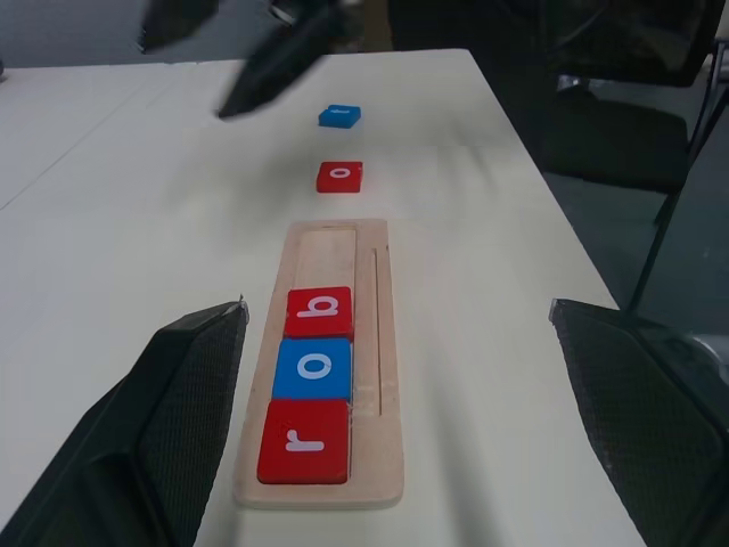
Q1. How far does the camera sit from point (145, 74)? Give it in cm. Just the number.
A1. 56.3

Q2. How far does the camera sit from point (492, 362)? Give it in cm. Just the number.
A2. 19.6

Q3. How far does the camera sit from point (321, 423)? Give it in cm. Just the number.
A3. 16.6

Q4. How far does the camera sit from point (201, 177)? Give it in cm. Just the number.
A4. 34.0

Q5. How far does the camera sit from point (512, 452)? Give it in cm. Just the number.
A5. 16.5

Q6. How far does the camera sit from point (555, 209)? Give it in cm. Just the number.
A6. 28.9

